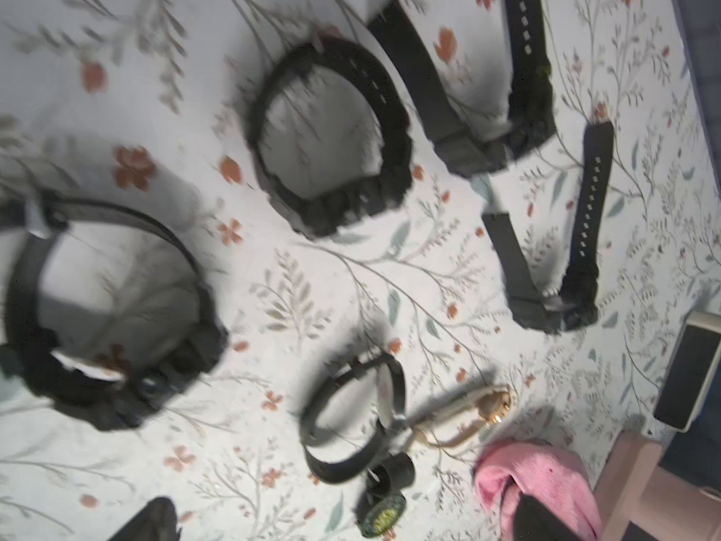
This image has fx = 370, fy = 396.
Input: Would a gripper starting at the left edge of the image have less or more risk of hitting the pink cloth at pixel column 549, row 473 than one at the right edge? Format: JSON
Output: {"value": "less"}
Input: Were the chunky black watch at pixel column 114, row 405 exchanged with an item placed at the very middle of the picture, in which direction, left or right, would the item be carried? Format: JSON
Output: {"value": "left"}
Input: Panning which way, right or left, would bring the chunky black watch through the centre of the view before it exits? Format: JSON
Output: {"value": "left"}
